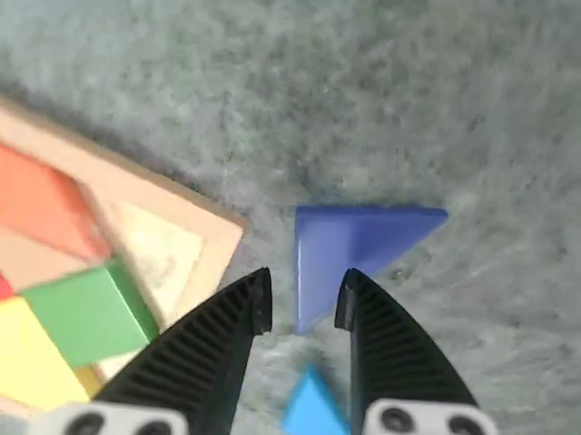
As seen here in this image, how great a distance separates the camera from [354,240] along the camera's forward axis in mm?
137

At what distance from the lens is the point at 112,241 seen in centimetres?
14.7

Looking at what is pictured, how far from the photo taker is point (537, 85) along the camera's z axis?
0.409 feet

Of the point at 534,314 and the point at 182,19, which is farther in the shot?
the point at 534,314

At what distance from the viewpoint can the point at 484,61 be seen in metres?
0.12

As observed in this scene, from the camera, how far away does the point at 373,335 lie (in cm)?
9.8

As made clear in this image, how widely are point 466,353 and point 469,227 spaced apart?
54 millimetres

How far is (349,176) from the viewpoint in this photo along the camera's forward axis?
0.437ft

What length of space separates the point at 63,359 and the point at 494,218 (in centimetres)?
16.8

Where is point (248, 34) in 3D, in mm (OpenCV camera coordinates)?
(-11, -52, 120)

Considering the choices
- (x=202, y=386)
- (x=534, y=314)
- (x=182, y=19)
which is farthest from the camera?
(x=534, y=314)

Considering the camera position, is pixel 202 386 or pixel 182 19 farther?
pixel 182 19

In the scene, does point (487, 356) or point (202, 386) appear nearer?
point (202, 386)

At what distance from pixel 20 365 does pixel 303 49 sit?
0.539 feet

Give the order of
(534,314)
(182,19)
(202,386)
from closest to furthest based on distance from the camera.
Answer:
(202,386)
(182,19)
(534,314)

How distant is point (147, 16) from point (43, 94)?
0.04 meters

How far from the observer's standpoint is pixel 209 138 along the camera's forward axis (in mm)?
132

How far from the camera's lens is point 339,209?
13.6 cm

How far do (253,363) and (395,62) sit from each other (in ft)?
0.40

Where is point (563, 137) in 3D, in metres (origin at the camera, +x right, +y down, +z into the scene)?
(0.087, -0.024, 0.130)

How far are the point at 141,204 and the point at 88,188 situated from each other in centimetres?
2.0

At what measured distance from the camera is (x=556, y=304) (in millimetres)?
150

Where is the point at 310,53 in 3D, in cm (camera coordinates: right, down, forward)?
(0.7, -4.7, 12.1)
